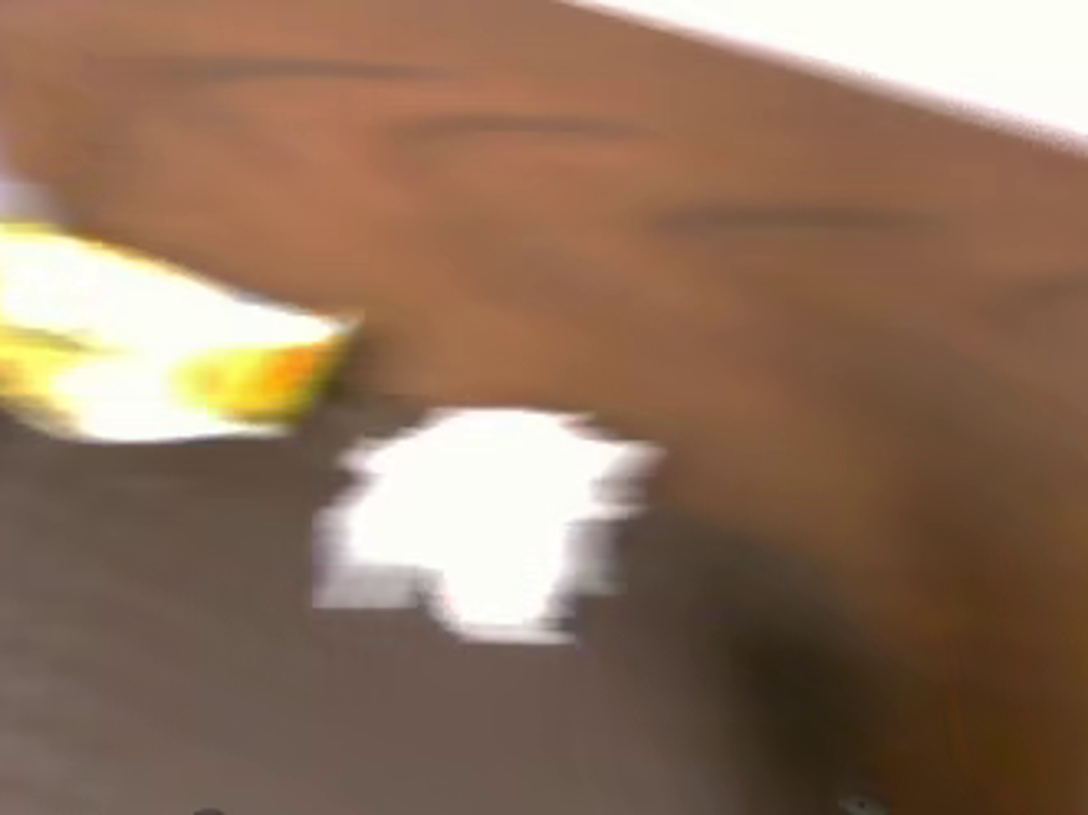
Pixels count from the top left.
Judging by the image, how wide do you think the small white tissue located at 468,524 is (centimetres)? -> 8.5 centimetres
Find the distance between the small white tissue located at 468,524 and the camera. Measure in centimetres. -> 33.8 centimetres
